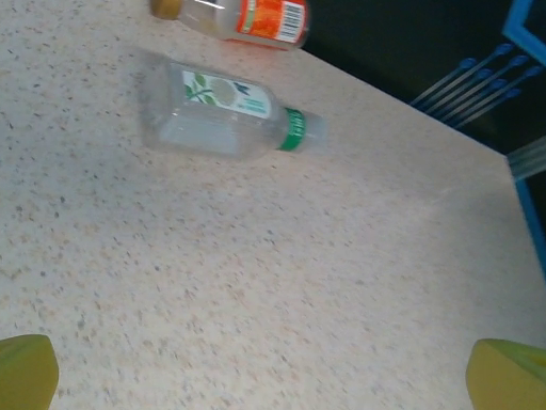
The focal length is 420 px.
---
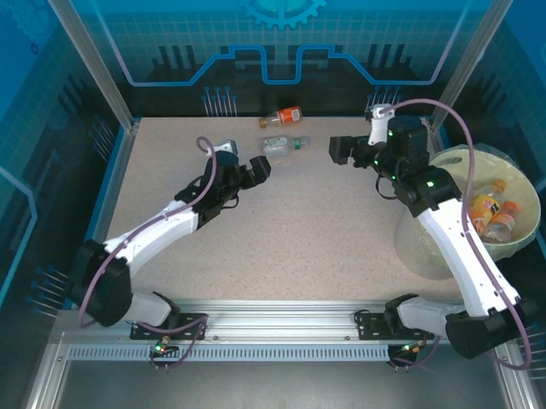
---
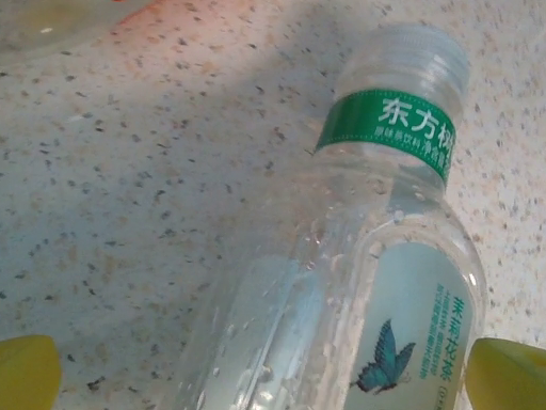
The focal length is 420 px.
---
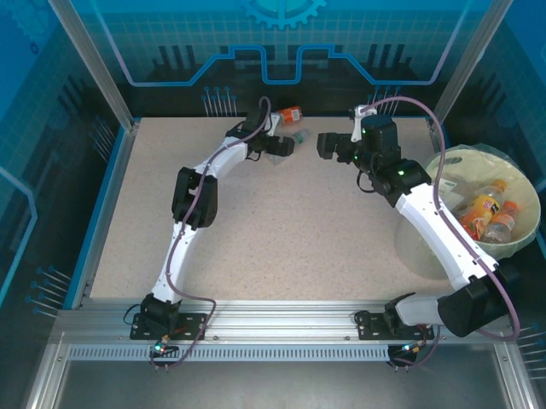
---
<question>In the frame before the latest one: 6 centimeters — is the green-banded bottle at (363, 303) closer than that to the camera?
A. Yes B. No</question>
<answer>B</answer>
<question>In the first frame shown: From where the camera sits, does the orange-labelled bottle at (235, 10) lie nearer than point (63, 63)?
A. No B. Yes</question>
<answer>A</answer>
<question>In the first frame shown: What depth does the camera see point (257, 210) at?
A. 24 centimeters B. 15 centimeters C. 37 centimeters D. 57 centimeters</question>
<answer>C</answer>
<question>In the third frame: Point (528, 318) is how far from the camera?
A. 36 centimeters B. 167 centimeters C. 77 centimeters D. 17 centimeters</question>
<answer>D</answer>
